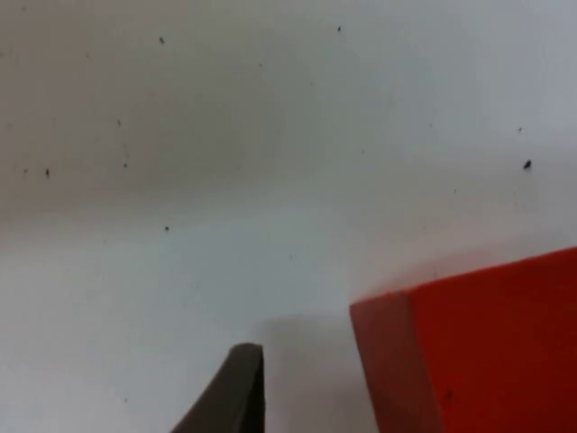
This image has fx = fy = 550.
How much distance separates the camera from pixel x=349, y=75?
About 0.159 m from the camera.

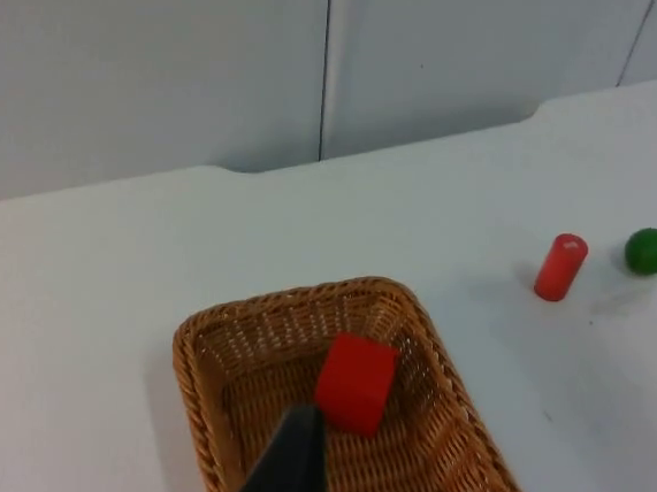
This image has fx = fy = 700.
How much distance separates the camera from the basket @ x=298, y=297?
About 0.533 m from the camera.

